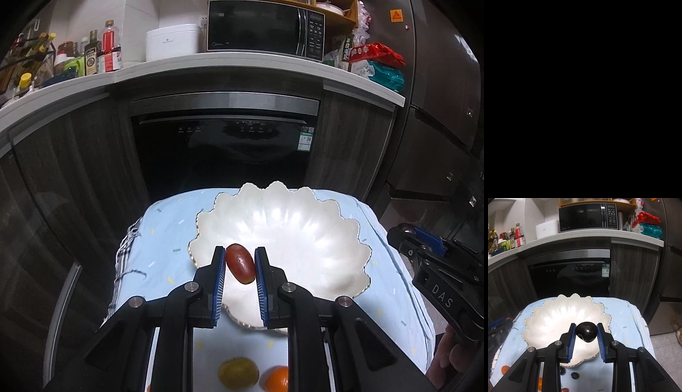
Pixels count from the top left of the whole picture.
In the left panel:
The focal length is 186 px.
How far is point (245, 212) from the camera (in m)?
0.345
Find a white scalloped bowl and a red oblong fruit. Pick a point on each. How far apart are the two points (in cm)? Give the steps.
White scalloped bowl: at (290, 241), depth: about 32.4 cm
Red oblong fruit: at (240, 263), depth: about 10.8 cm
Offset across the image: about 9.7 cm
Depth offset = 32.4 - 10.8 = 21.6 cm
Distance = sqrt(offset across the image^2 + depth offset^2) = sqrt(9.7^2 + 21.6^2) = 23.7 cm
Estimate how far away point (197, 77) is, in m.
0.405
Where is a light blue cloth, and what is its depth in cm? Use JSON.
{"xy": [169, 229], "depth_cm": 34.2}
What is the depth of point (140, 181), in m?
0.614
